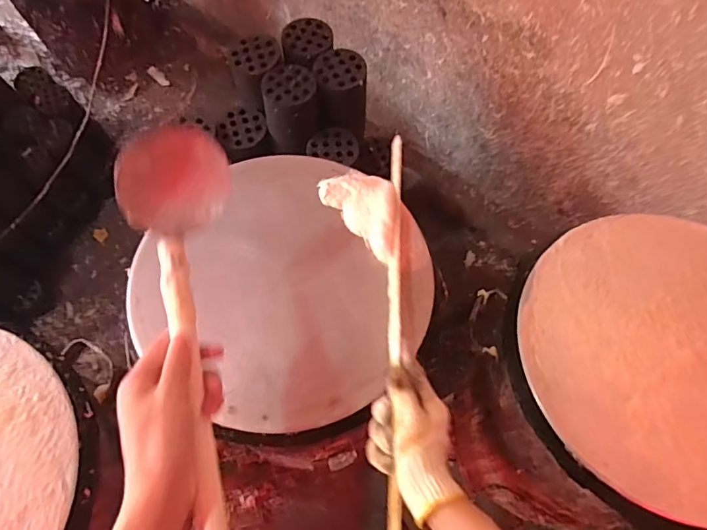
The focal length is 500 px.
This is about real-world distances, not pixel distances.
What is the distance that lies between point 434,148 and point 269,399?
1.223 m

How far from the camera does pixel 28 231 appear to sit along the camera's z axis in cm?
144.8

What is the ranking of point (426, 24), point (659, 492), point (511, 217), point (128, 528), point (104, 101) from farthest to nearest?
point (104, 101) > point (511, 217) > point (426, 24) > point (659, 492) > point (128, 528)

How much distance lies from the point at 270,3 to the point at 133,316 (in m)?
1.331

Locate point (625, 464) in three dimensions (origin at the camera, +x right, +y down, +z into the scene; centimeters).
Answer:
(29.3, 21.6, 54.6)

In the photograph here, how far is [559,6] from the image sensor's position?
38.71 inches

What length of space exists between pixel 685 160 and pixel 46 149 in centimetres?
161.5

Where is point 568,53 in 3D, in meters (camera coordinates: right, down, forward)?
(0.445, -0.439, 1.046)

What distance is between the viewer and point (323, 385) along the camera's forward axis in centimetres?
57.6

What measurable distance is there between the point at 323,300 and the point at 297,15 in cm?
123.6

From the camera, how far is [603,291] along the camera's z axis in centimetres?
64.5

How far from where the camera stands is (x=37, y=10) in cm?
162.0

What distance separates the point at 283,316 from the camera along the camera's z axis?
0.607 m

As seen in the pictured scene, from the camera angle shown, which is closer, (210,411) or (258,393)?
(210,411)

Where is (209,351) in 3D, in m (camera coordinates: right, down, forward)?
(-0.117, 0.070, 0.403)

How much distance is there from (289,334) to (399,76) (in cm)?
107.8

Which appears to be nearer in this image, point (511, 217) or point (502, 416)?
point (502, 416)

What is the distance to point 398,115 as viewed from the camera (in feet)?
5.208

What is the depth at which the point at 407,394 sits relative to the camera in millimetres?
503

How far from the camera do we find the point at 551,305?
0.637 metres

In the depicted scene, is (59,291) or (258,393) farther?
(59,291)

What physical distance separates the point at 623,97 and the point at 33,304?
1650 millimetres

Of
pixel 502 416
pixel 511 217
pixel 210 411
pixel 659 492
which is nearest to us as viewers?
pixel 210 411
